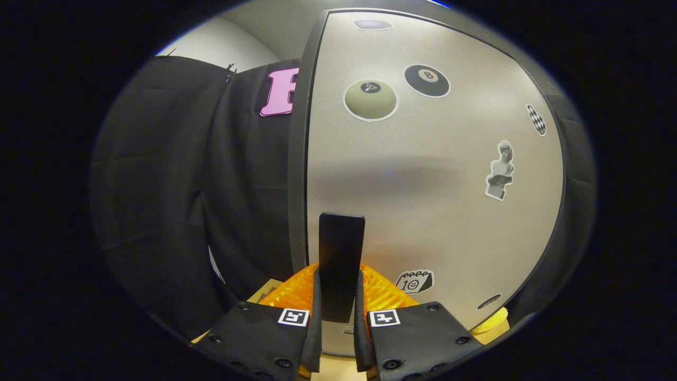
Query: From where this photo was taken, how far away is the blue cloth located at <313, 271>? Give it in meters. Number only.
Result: Blue cloth not found.
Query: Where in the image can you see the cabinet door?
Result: <433, 174>
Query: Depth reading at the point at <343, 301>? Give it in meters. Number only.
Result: 0.118
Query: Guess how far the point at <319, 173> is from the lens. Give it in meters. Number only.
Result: 0.147
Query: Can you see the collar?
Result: Nope.
